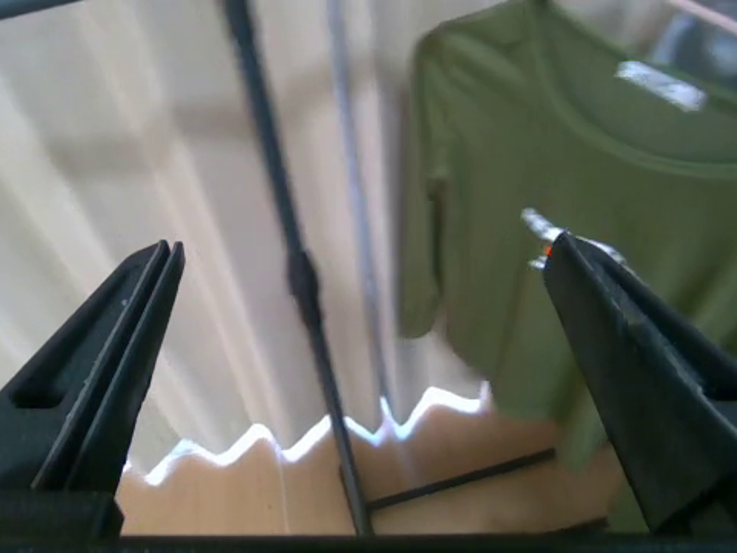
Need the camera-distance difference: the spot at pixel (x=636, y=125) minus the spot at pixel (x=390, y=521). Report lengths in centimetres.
-66.3 cm
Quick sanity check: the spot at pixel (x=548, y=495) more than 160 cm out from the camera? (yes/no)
no
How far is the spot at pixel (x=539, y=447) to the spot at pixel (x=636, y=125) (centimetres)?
91.2 cm
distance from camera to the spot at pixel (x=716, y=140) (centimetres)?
34.8 cm
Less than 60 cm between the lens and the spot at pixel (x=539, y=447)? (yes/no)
no
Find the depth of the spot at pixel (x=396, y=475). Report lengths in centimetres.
109.8 cm
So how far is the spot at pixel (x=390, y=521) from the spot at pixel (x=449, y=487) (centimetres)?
14.3 cm
